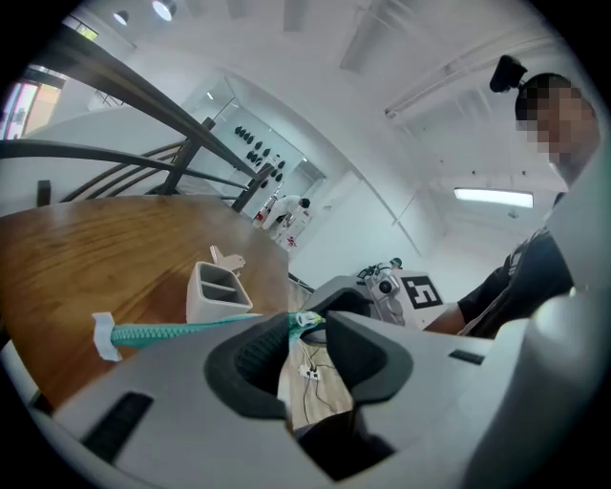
Input: For this image, determine the depth of pixel (x=423, y=159). In cm, please. Roughly is fine.
Output: roughly 226 cm
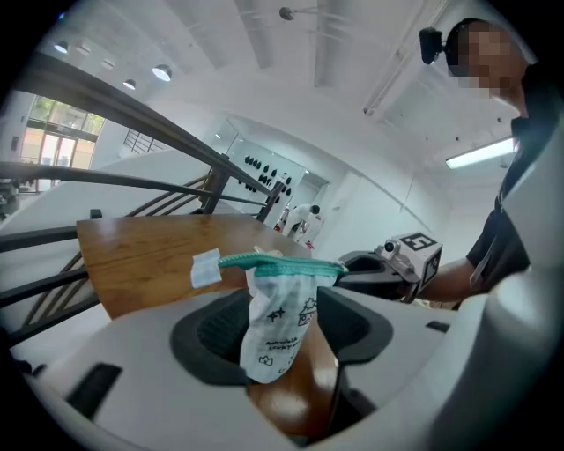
Input: For this image, determine the depth of pixel (x=402, y=190). In cm, please. Roughly is fine.
Output: roughly 208 cm
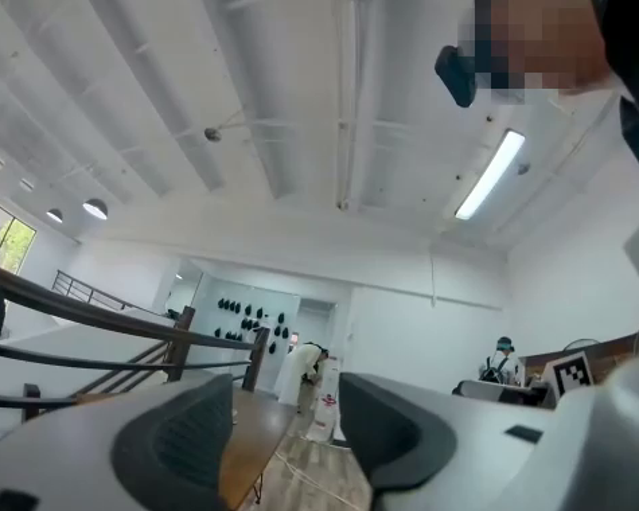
Input: For this image, determine the depth of the distant wooden table seen at (x=248, y=441). In cm, please. Roughly is fine.
Output: roughly 51 cm
